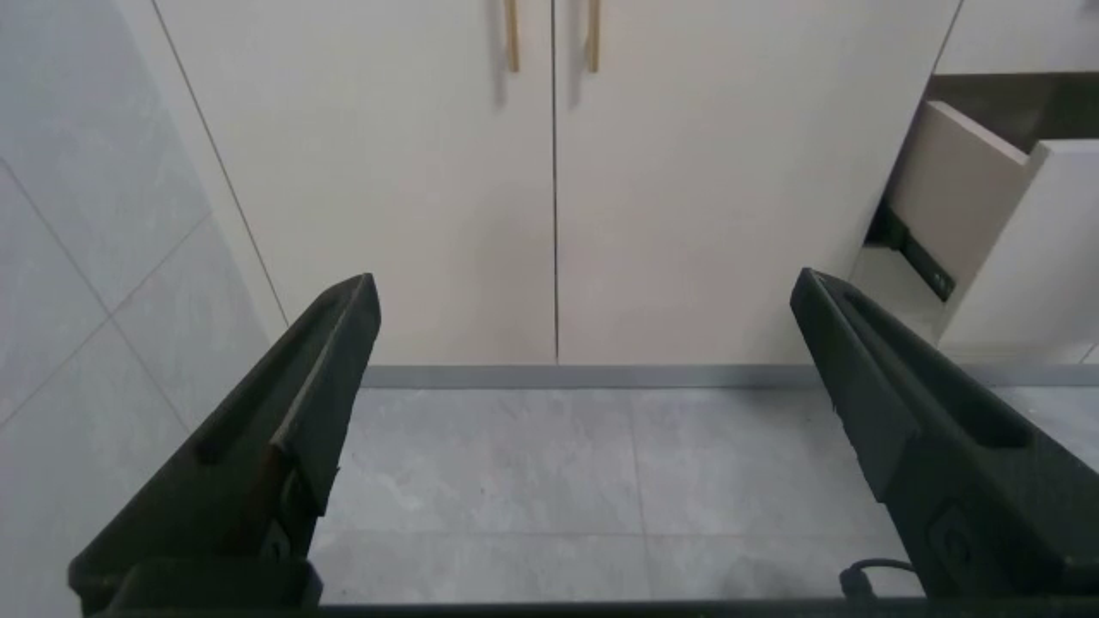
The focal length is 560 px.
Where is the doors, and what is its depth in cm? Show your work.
Position in the image: (395, 189)
Opposite edges: (232, 181), (552, 181)
Span in the image = 552 - 232 = 320 px
True span ≈ 39.0 cm
Distance from the camera = focal length * true span / span in the image = 560 * 39.0 / 320 = 68.2 cm
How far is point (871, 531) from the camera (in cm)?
79.0
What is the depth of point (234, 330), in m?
0.743
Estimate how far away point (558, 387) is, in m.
1.004
